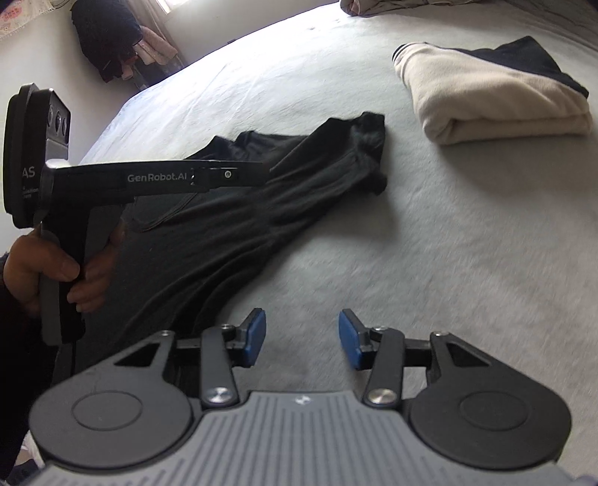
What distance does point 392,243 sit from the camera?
0.187 m

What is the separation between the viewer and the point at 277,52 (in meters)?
0.596

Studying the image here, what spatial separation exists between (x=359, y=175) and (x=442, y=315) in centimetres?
12.5

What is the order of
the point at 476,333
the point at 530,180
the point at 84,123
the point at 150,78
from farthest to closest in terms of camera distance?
the point at 150,78 > the point at 84,123 > the point at 530,180 > the point at 476,333

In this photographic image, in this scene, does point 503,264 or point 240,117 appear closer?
point 503,264

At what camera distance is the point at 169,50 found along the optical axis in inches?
69.67

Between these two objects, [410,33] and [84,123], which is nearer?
[410,33]

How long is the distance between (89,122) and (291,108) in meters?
2.292

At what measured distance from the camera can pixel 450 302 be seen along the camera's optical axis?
14.9cm

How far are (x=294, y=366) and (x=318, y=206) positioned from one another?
124 mm

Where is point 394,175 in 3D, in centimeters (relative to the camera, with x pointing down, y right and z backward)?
(-6.1, 7.9, -21.9)

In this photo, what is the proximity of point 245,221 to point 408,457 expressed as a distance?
9.23 inches

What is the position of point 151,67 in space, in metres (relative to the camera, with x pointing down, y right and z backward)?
(-1.649, -1.353, -1.860)

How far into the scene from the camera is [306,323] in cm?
18.0

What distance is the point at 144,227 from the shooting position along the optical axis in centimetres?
33.6

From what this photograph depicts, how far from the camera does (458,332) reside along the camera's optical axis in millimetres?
137

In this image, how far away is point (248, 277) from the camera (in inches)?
8.61

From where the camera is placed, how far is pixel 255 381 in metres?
0.170

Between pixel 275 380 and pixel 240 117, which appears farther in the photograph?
pixel 240 117

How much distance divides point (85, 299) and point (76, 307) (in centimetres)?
1.2

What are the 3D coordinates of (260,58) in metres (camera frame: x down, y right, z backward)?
(-0.518, -0.110, -0.623)

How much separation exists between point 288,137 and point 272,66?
350 mm

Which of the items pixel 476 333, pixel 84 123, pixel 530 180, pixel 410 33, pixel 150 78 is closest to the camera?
pixel 476 333
